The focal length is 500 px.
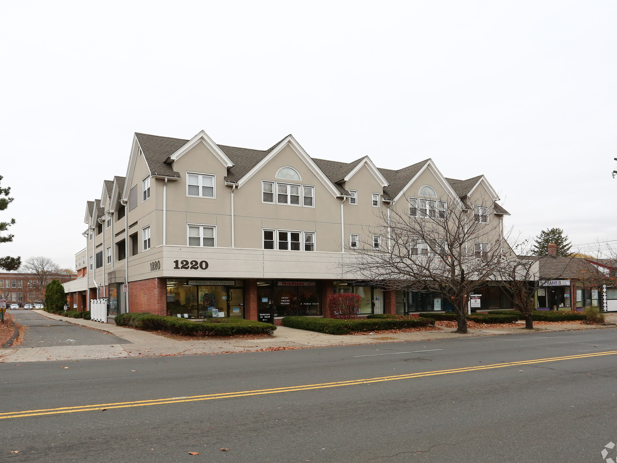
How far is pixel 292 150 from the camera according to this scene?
29.7 meters

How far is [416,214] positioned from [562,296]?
16.4m

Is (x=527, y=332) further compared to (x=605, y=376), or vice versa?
(x=527, y=332)

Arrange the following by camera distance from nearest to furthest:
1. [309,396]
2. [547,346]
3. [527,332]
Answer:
[309,396] < [547,346] < [527,332]

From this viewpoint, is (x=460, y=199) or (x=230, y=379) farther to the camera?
(x=460, y=199)

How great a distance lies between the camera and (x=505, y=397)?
8.48m

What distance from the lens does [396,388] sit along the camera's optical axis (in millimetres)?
9205

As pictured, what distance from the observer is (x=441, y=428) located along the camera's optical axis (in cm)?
652

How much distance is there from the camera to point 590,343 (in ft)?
58.4

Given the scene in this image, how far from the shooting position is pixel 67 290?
6040cm

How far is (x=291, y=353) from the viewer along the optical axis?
16.0 m

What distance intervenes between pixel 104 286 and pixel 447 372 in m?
34.4

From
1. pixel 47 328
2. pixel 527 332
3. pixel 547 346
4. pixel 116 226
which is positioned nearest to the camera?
pixel 547 346

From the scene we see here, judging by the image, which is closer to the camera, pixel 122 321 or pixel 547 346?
pixel 547 346

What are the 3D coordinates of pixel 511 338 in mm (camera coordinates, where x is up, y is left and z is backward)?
(-4429, -8349, -20631)

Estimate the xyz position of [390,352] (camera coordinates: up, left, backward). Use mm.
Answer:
(-3794, -2574, -15664)

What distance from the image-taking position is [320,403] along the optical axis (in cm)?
798

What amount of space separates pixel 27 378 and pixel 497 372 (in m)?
10.2

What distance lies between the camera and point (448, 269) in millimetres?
25499

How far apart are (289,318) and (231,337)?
6.61 meters

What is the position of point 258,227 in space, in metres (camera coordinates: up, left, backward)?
(0.25, 2.86, -28.31)

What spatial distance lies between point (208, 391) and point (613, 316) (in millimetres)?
38359

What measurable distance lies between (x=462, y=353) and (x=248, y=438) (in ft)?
34.8
